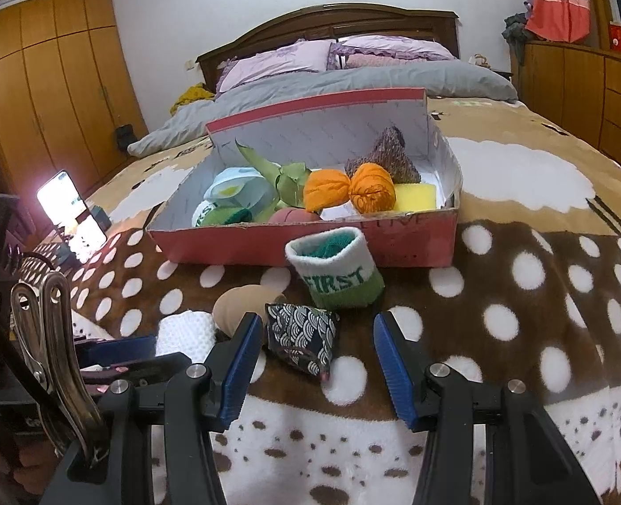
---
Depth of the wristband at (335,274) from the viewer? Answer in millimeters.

157 mm

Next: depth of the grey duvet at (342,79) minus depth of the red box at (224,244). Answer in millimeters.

605 mm

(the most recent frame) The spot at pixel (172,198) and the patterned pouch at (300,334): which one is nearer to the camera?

the patterned pouch at (300,334)

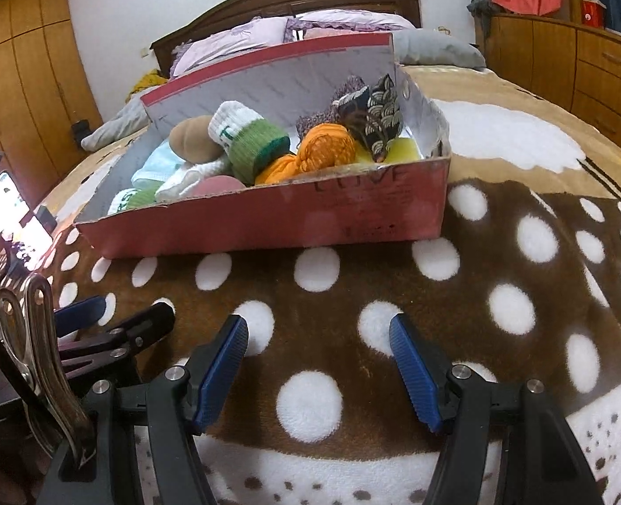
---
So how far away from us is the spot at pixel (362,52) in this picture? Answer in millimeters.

188 mm

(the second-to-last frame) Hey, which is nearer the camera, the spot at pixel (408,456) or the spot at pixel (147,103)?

the spot at pixel (408,456)

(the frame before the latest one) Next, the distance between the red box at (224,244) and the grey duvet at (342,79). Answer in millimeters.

872 mm

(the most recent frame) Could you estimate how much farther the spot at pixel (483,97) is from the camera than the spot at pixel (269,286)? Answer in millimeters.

191 mm

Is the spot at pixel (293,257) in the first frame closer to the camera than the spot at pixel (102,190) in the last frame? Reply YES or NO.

YES

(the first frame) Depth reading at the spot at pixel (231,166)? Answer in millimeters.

358 mm

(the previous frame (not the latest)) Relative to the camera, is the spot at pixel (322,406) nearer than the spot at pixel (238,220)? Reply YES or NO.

YES

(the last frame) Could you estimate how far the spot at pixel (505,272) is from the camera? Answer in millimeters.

114 mm

